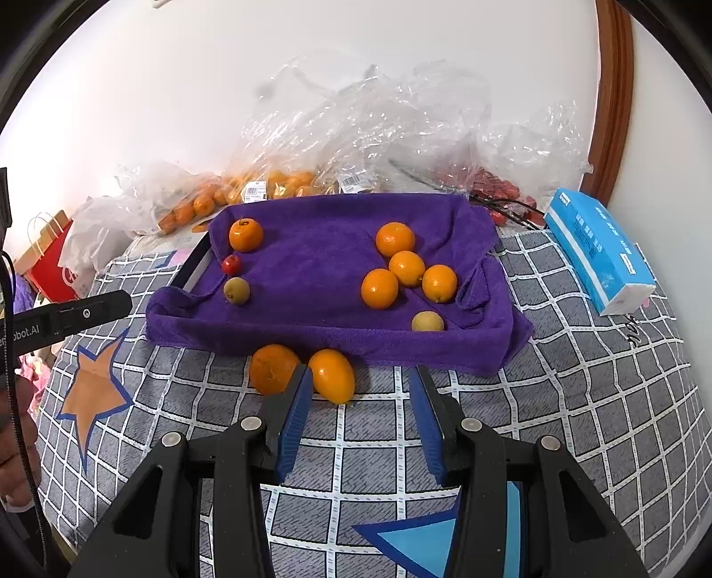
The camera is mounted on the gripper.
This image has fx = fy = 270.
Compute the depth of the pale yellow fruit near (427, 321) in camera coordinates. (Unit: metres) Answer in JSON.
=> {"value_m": 0.207}
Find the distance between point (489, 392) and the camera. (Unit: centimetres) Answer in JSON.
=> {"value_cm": 18.2}
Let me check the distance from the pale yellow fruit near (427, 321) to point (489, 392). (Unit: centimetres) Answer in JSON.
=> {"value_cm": 7.3}
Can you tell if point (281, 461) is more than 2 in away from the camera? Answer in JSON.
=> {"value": true}
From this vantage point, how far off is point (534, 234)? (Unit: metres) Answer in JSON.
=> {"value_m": 0.283}
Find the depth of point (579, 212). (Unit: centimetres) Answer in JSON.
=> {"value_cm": 22.3}
